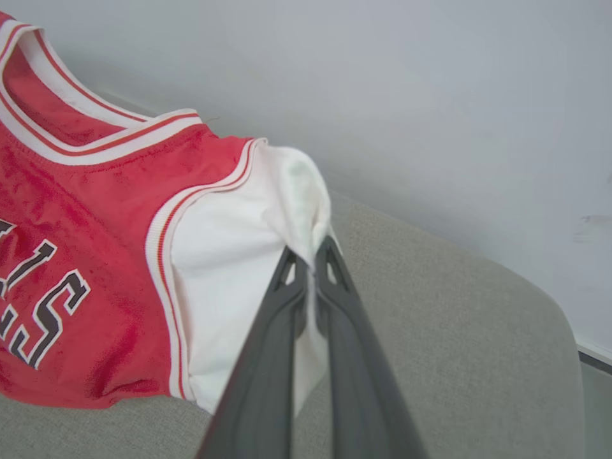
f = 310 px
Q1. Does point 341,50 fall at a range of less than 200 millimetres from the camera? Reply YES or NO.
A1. NO

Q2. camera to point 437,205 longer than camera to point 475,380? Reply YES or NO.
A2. YES

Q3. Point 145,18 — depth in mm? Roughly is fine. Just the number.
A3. 475

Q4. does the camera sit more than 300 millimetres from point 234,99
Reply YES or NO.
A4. YES

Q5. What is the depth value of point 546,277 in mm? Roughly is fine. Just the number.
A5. 582

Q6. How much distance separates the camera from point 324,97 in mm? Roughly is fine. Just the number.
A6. 468

